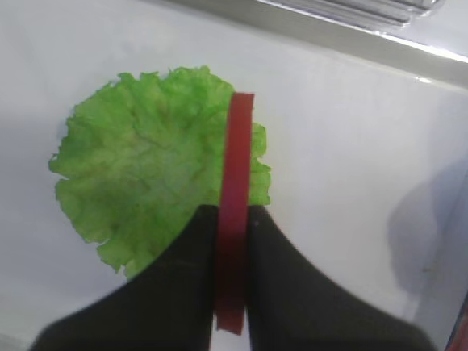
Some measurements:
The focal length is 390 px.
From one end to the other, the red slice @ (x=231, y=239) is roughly seven centimetres.
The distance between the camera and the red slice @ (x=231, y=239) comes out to ten centimetres.
